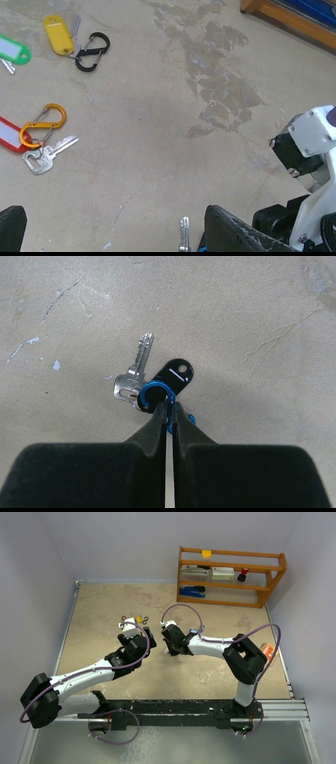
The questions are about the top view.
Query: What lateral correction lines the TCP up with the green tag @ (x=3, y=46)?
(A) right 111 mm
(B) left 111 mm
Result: B
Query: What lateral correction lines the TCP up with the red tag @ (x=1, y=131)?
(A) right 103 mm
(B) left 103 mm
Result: B
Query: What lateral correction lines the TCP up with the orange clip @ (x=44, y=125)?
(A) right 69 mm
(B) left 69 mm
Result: B
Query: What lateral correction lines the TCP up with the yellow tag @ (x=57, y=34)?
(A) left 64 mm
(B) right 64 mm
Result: A
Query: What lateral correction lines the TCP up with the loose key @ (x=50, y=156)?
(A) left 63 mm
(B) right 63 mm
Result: A
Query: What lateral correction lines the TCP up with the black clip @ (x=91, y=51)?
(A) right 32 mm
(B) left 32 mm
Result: B
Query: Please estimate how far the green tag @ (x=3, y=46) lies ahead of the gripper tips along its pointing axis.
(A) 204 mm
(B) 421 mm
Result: A
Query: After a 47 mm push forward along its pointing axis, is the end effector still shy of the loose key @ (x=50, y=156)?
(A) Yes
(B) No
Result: A
